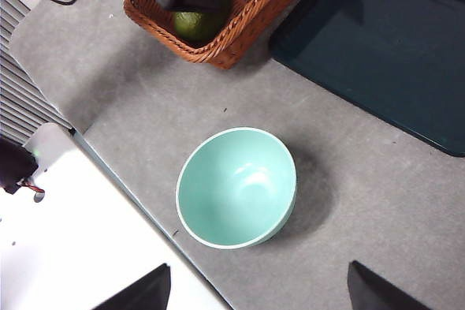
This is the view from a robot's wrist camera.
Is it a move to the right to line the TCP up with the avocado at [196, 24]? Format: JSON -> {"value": false}
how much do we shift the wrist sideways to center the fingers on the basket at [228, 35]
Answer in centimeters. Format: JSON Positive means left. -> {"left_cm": 3.2}
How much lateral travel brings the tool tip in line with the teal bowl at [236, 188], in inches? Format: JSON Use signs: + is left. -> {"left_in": 0.9}
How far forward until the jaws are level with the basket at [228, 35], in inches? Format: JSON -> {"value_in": 12.4}
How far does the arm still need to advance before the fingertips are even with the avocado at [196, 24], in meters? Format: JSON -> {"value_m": 0.385}
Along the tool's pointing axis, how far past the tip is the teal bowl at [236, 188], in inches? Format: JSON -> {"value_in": 10.1}
